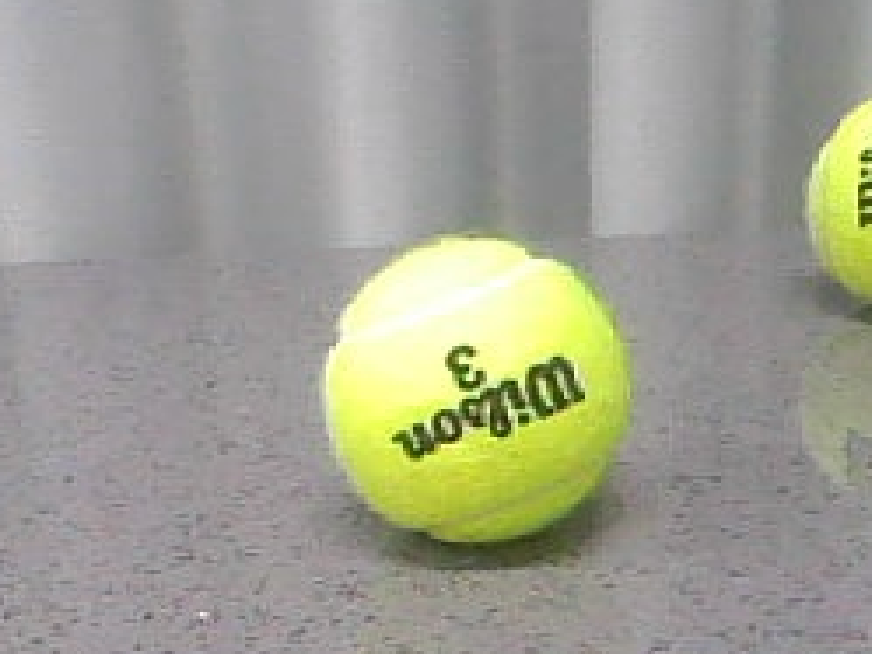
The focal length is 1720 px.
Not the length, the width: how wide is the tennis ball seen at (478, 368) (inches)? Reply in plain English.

In reality, the tennis ball seen at (478, 368) is 2.6 inches wide.

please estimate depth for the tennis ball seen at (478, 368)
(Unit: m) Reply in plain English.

In this image, the depth of the tennis ball seen at (478, 368) is roughly 0.357 metres.

